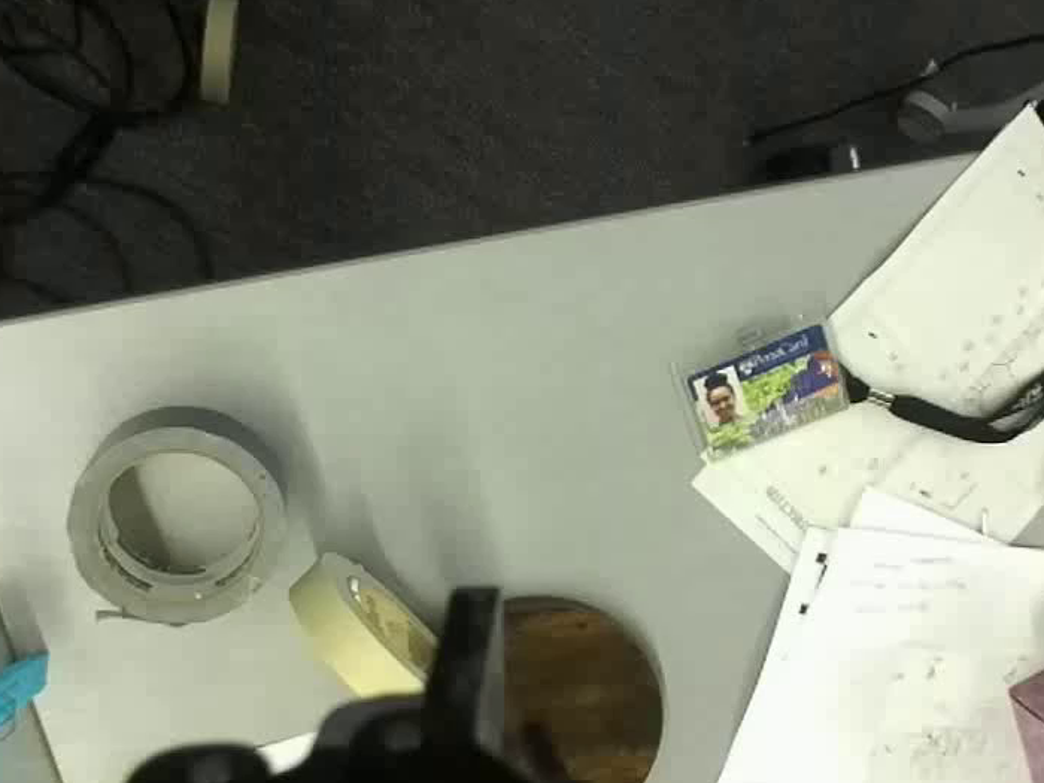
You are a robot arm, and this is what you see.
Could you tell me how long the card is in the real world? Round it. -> 9 centimeters
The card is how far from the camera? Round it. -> 64 centimeters
